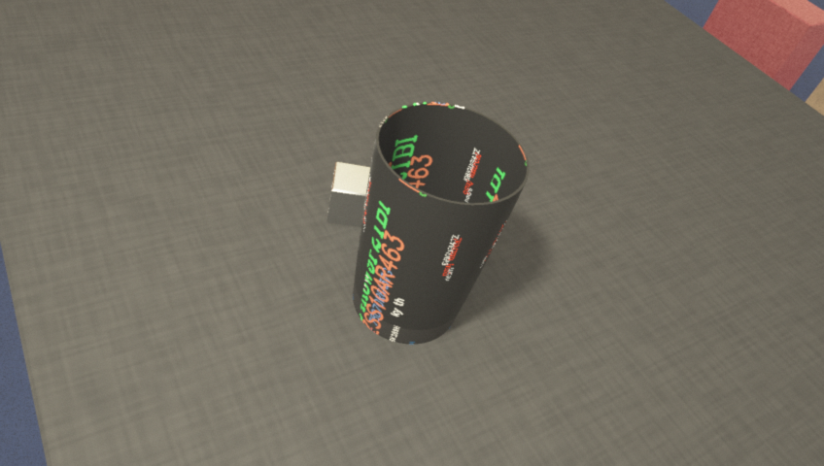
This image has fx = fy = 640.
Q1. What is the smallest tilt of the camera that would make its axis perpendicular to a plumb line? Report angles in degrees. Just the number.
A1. 45

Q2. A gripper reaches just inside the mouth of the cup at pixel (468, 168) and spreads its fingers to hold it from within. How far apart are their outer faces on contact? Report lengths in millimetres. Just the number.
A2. 71

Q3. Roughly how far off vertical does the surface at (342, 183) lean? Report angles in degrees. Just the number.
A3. 90

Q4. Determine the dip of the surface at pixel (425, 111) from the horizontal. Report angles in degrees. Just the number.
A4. 89

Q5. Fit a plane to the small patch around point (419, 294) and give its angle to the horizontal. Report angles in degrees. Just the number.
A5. 87

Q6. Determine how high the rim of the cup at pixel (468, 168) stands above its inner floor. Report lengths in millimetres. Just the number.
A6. 112

